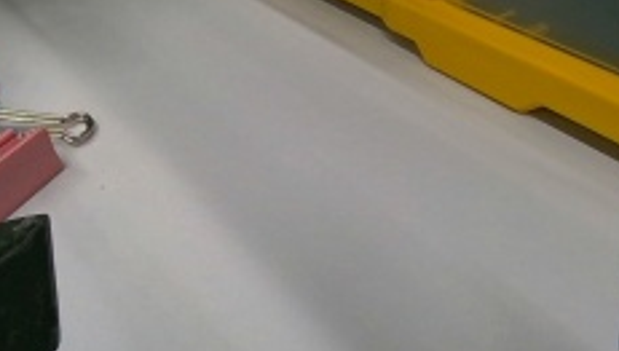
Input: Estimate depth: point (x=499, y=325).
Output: 6.4in
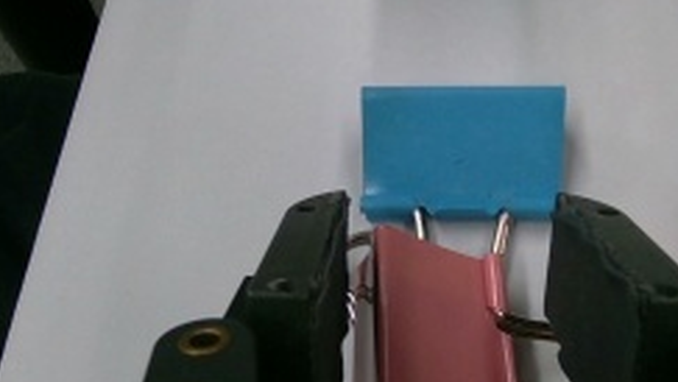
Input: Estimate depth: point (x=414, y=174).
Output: 4.9in
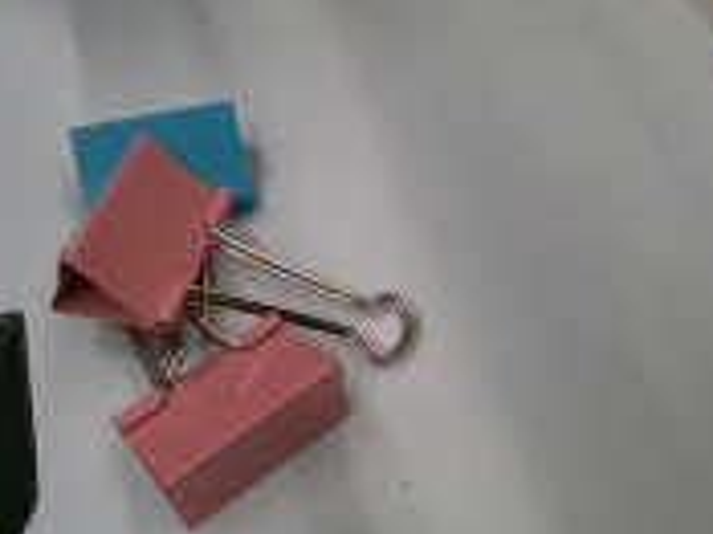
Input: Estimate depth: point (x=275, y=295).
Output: 8.3in
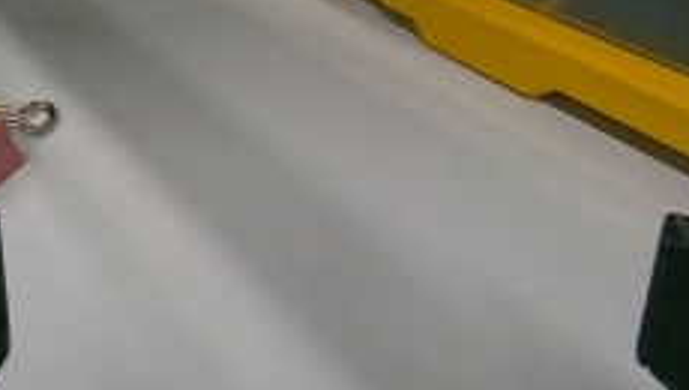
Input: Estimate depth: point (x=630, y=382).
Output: 6.4in
